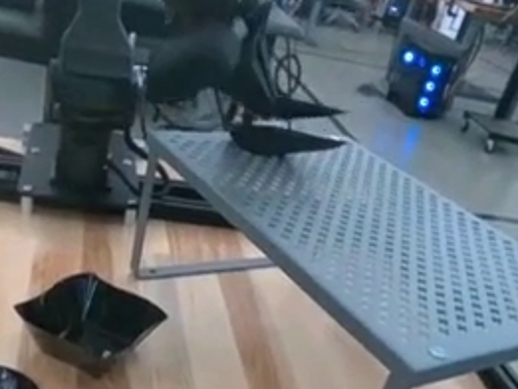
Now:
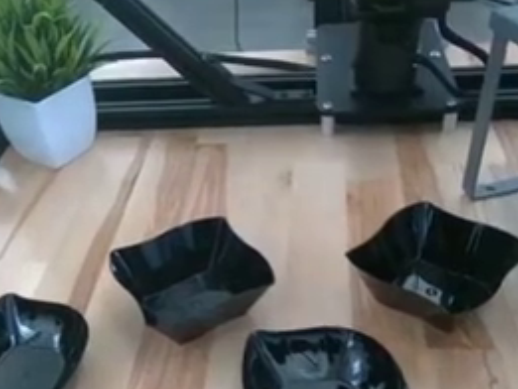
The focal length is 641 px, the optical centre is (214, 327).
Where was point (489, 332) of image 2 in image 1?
[129, 379]
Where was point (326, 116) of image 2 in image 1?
[25, 196]
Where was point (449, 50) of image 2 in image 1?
[136, 160]
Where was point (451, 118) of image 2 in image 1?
[131, 213]
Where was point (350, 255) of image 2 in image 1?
[17, 308]
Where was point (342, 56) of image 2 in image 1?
[48, 150]
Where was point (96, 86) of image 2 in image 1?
out of view
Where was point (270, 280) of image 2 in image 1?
out of view
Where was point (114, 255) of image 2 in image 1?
out of view
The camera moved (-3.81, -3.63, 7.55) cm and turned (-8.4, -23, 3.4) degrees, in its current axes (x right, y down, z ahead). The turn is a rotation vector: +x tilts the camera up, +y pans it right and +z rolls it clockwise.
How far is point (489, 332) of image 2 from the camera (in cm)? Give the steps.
In image 1: (129, 379)
Lens distortion: small
Without the rotation = (129, 379) rotated by (8.4, 23, -3.4) degrees = (392, 281)
Shift in x = 392 - 489 = -97 px
Pixels from centre = 392 - 214 = 178 px
Depth = (focal length * move right - pixels from centre * move ahead) / shift = (641 * (-3.81) - 178 * 7.55) / (-97) = (-2442.21 - 1343.9) / (-97) = -3786.11 / (-97) = 39.0 cm
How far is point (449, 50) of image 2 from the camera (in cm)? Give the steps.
In image 1: (136, 160)
Lens distortion: small
Without the rotation = (136, 160) rotated by (8.4, 23, -3.4) degrees = (388, 44)
Shift in x = 388 - 449 = -61 px
Pixels from centre = 388 - 214 = 174 px
Depth = (focal length * move right - pixels from centre * move ahead) / shift = (641 * (-3.81) - 174 * 7.55) / (-61) = (-2442.21 - 1313.7) / (-61) = -3755.91 / (-61) = 61.6 cm
